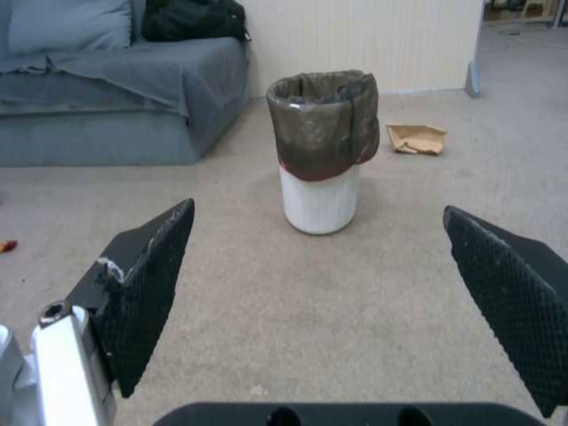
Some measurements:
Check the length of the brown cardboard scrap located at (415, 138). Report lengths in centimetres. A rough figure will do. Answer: approximately 18 cm
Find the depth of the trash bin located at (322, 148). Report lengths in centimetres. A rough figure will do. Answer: approximately 61 cm
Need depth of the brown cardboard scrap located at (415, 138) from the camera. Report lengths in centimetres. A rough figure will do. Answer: approximately 101 cm
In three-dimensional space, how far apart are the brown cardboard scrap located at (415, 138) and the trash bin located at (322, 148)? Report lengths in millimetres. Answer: approximately 563 mm
